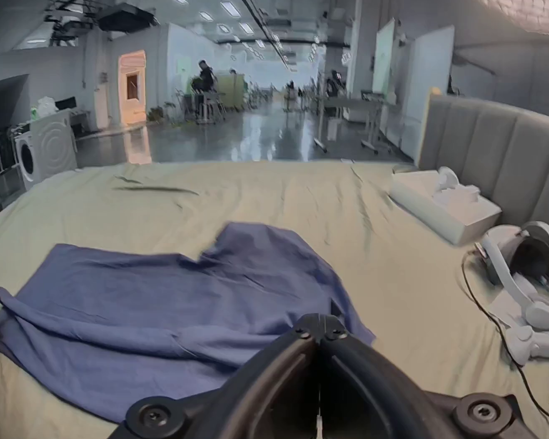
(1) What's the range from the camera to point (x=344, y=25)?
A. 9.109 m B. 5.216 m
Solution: B. 5.216 m
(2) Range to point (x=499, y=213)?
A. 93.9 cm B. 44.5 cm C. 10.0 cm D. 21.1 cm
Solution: B. 44.5 cm
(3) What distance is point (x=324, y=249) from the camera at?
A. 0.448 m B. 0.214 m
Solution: A. 0.448 m
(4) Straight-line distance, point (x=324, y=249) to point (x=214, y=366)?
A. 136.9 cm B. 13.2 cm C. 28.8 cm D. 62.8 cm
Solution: C. 28.8 cm
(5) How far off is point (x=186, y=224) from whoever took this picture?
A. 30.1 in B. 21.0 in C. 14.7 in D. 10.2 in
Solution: B. 21.0 in
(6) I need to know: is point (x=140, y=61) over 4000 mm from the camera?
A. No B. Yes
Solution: B. Yes
